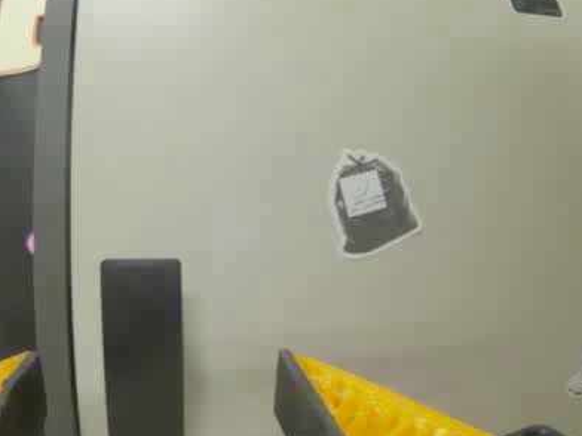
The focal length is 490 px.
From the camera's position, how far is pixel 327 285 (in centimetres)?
19.7

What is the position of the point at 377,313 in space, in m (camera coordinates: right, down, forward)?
(0.038, 0.046, 0.199)

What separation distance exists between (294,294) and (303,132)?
7.5 centimetres

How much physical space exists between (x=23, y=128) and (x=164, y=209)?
72.2 cm

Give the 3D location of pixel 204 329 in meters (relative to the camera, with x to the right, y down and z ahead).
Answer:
(-0.032, 0.051, 0.186)

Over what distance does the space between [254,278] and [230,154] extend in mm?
57

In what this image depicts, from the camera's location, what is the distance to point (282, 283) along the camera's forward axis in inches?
7.62

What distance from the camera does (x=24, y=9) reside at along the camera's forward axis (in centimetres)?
76.1

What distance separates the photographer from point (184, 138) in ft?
0.623

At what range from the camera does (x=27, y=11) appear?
2.500 ft

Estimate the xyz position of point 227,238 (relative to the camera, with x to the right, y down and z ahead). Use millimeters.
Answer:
(-25, 9, 191)

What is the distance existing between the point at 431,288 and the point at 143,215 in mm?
126

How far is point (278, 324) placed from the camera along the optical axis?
0.191 meters

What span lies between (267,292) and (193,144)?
74 millimetres

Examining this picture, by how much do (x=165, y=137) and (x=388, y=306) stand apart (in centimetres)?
12.2

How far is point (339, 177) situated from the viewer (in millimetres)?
199

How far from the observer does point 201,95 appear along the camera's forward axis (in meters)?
0.191

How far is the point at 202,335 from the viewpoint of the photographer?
7.28 inches
